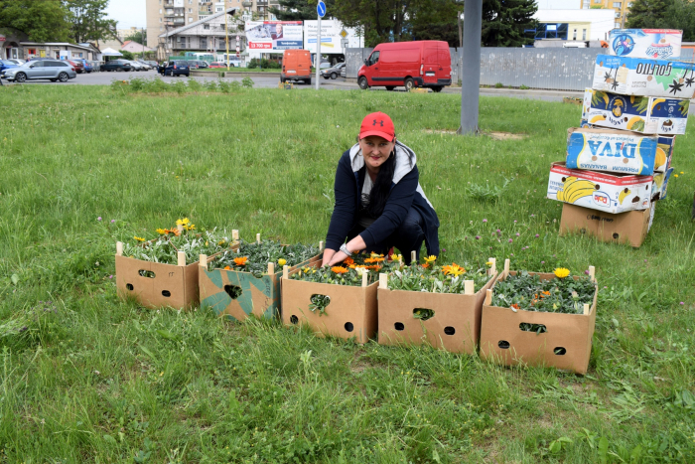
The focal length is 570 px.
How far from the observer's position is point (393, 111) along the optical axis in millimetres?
12703

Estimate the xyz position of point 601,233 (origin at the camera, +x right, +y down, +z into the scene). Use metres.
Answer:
(2.21, 0.02, 4.94)

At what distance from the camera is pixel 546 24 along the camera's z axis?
6456 cm

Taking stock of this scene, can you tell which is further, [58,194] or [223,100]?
[223,100]

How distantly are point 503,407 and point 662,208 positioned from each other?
4315 mm

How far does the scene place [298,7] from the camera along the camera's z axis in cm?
5097

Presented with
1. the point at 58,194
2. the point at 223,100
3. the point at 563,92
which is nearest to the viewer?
the point at 58,194

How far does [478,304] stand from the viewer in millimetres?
2969

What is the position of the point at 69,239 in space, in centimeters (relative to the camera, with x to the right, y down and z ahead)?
(-234, 7, 475)

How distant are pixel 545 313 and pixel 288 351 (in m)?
1.31

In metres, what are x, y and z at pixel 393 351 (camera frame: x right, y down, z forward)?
(0.24, 0.63, 3.00)

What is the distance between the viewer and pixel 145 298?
3.56 metres

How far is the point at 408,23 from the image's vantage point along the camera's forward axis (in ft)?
146

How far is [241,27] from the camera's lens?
79.2m

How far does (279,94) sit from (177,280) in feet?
42.4

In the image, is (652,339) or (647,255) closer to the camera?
(652,339)

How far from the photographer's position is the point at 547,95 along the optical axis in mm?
24312

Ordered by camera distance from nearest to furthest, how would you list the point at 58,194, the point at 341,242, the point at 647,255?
the point at 341,242 → the point at 647,255 → the point at 58,194

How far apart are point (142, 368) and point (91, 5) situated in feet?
294

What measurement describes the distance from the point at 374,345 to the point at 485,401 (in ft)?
2.44

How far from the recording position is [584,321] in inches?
107

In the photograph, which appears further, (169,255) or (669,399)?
(169,255)

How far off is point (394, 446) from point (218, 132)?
7.68m
